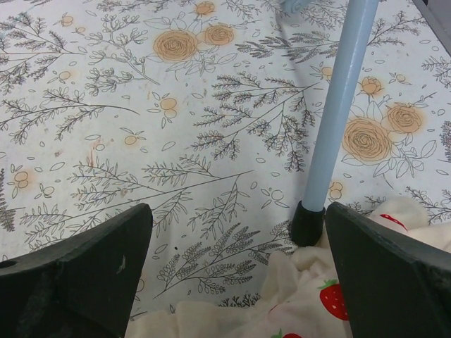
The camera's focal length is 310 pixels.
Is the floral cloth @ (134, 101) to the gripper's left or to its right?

left

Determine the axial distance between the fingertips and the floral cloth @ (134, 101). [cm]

11.8

